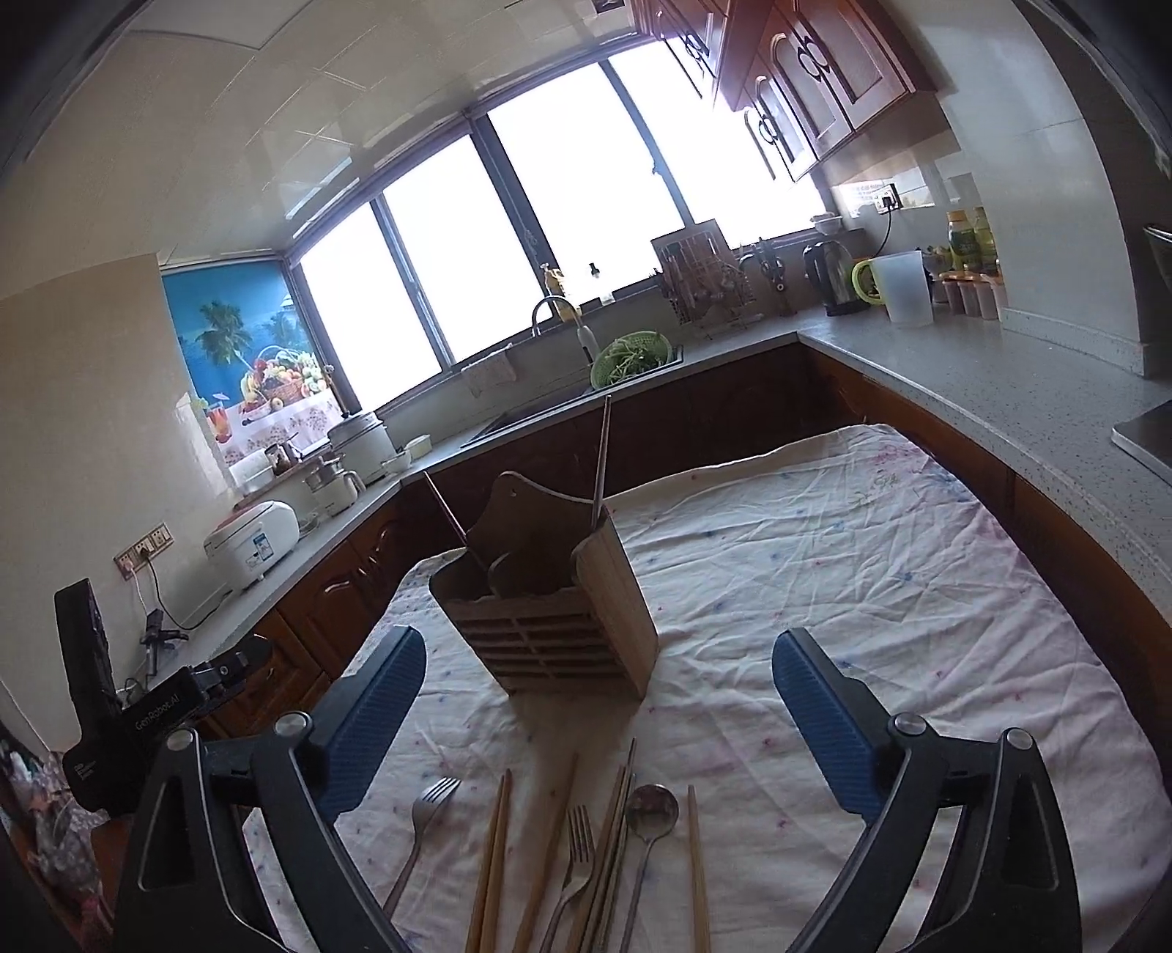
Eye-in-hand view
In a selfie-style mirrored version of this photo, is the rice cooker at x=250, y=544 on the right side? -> yes
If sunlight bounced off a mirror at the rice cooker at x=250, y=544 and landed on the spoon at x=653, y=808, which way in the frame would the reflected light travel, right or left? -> right
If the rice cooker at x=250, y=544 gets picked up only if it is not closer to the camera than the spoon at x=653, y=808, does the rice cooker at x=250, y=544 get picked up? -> yes
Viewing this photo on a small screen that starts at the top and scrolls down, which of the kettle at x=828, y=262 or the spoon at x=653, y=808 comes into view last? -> the spoon
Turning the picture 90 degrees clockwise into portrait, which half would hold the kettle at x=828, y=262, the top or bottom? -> bottom
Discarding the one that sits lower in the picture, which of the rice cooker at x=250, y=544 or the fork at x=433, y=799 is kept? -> the rice cooker
